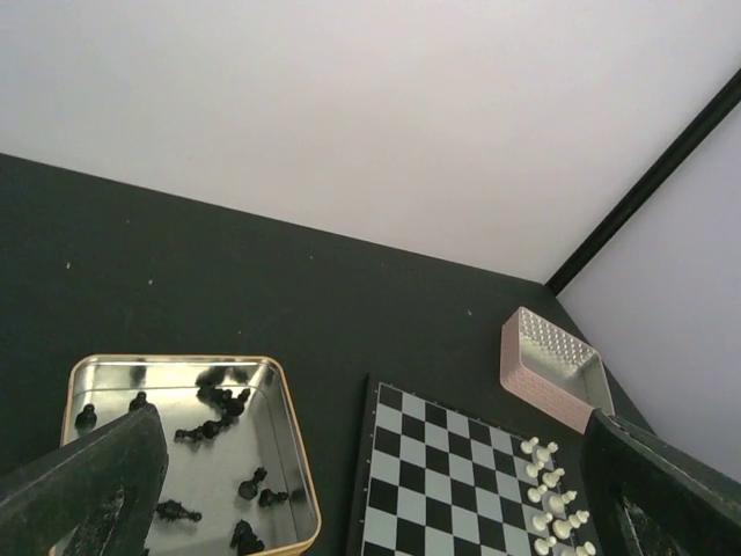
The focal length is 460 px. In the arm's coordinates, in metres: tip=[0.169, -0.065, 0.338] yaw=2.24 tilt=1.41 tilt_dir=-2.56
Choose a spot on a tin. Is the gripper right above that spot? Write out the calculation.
Tin: at (295, 452)
Where the gripper would land: below the image
Gap right in the image ≈ 0.059 m
Gap up in the image ≈ 0.179 m
Image right, in the arm's axes = (cos(yaw), sin(yaw)) = (cos(2.24), sin(2.24)) = (-0.620, 0.784)
Image up, in the arm's axes = (-sin(yaw), cos(yaw)) = (-0.784, -0.620)
Move = gap right * image right + gap up * image up = 0.059 * (-0.620, 0.784) + 0.179 * (-0.784, -0.620) = (-0.177, -0.065) m
Goal = tip + move = (0.169, -0.065) + (-0.177, -0.065) = (-0.008, -0.130) m
Length of the move = sqrt((-0.177)^2 + (-0.065)^2) = 0.189 m
Lined up (within 0.02 m)? 0.189 >= 0.02, so no
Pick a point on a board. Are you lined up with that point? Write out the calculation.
Board: at (452, 487)
Where the gripper would land: below the image
Gap right in the image ≈ 0.246 m
Gap up in the image ≈ 0.210 m
Image right, in the arm's axes = (cos(yaw), sin(yaw)) = (cos(2.24), sin(2.24)) = (-0.620, 0.784)
Image up, in the arm's axes = (-sin(yaw), cos(yaw)) = (-0.784, -0.620)
Move = gap right * image right + gap up * image up = 0.246 * (-0.620, 0.784) + 0.210 * (-0.784, -0.620) = (-0.317, 0.063) m
Goal = tip + move = (0.169, -0.065) + (-0.317, 0.063) = (-0.148, -0.002) m
Length of the move = sqrt((-0.317)^2 + 0.063^2) = 0.323 m
Lined up (within 0.02 m)? 0.323 >= 0.02, so no
